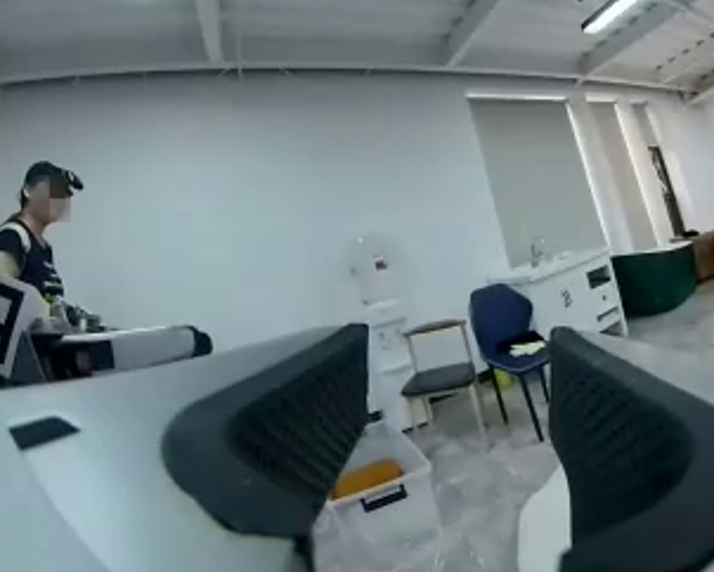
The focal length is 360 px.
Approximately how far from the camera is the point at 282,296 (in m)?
2.577

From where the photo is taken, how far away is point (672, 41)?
239.0 centimetres

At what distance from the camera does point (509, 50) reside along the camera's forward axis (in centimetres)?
267.8

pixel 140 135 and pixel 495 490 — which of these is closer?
pixel 495 490

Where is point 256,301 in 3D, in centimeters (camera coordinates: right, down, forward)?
(-67.0, 11.6, 255.3)

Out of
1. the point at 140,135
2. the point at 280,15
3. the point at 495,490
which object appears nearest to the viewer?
the point at 495,490

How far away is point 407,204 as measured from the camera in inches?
106.99

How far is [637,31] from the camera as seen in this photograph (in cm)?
212.6

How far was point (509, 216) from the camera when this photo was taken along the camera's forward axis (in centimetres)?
301.9

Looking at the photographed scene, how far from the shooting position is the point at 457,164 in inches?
110.74

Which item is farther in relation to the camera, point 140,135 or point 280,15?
point 140,135

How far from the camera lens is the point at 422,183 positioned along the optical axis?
2.744 m

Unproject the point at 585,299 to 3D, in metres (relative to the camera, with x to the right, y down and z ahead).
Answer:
(1.743, 0.203, 2.512)

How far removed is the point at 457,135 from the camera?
2.822m

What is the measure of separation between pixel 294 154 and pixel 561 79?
3148mm

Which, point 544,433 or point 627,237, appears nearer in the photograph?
point 544,433

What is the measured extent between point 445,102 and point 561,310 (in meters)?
2.031

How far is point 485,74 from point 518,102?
504 mm

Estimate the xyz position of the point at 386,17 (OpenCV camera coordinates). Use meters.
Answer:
(0.117, -1.937, 2.156)

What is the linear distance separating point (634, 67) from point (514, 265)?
3316mm

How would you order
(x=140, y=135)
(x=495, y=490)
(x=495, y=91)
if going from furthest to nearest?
1. (x=495, y=91)
2. (x=140, y=135)
3. (x=495, y=490)

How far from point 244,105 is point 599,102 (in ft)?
13.411

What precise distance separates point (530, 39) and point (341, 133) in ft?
6.663
